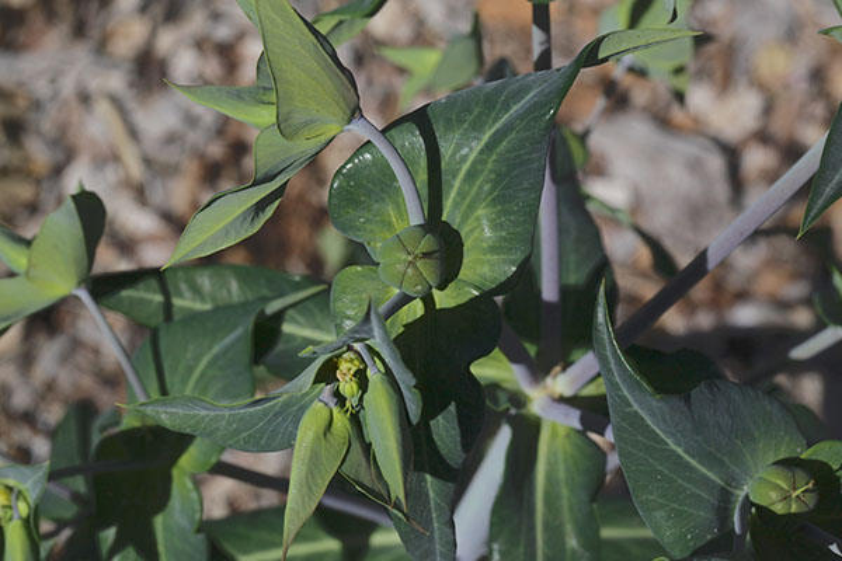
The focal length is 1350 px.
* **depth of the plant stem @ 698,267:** 10.1 in
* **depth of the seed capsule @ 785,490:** 9.1 in
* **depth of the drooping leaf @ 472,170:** 9.1 in
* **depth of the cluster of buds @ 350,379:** 8.6 in
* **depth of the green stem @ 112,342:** 10.8 in
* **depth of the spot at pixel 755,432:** 9.2 in
